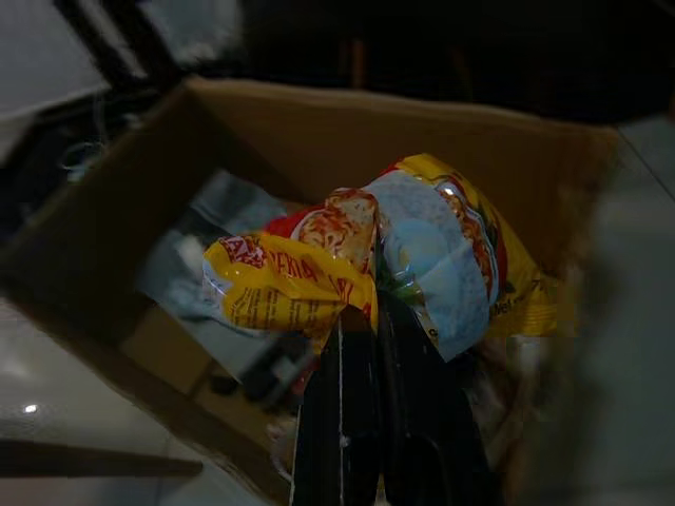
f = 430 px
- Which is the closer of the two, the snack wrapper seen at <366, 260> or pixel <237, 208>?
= snack wrapper seen at <366, 260>
